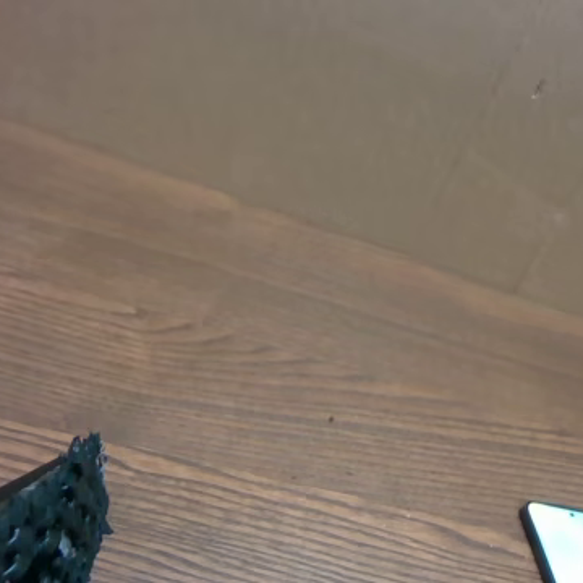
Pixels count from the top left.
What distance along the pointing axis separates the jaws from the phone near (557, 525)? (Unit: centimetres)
roughly 16.9 centimetres

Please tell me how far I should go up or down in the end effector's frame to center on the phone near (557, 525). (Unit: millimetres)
down 215 millimetres

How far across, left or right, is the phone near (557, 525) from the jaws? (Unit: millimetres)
right 130 millimetres

